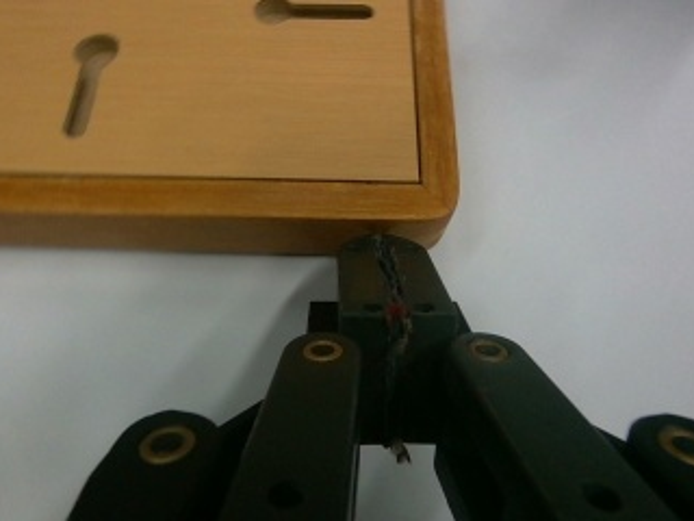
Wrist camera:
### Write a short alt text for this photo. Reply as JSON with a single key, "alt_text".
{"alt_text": "A black robot gripper at the corner of a framed wooden panel with keyhole-shaped slots, on a white surface."}

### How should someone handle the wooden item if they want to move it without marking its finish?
Hold it by its outer frame with a gentle, even grip, and lift it rather than dragging it.

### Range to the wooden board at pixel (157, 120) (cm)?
Approx. 10.6 centimeters.

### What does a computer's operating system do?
It manages the computer's hardware and lets other programs run on it.

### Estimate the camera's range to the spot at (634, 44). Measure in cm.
Approx. 14.8 centimeters.

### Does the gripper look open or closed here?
The gripper looks closed, with its fingertips together.

